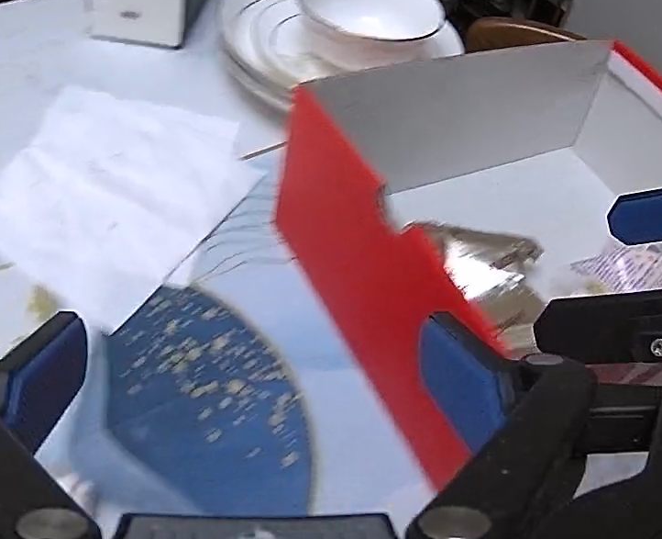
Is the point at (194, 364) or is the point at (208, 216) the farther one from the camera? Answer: The point at (208, 216).
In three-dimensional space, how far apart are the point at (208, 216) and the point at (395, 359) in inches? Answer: 6.4 in.
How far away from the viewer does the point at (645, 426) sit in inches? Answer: 3.5 in.
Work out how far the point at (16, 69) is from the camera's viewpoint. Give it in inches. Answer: 19.8 in.
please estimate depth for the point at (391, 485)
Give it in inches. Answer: 13.3 in.
